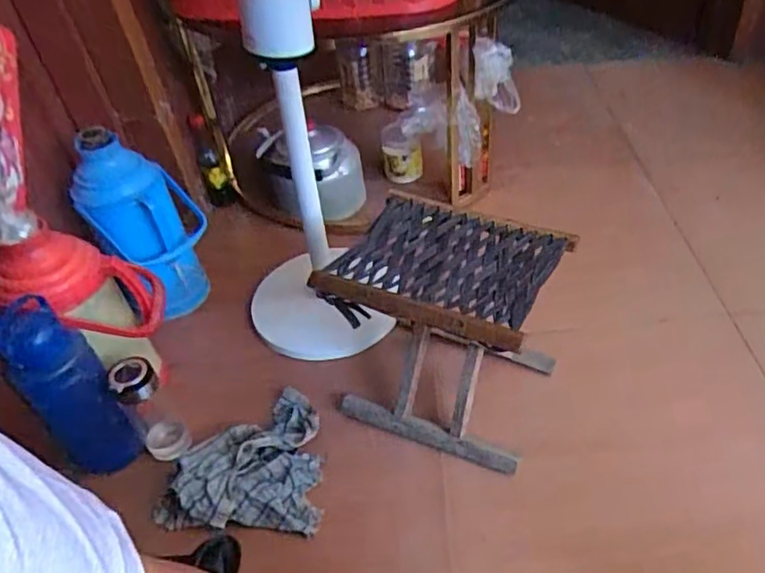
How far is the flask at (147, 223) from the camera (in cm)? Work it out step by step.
Edges: (73, 141), (209, 290)
Real size ≈ 36.5 cm
Size in the image = sqrt((209 - 73)^2 + (290 - 141)^2) = 202 px
Focal length ≈ 610 px
Depth = focal length * real size / size in the image = 610 * 36.5 / 202 = 110.2 cm
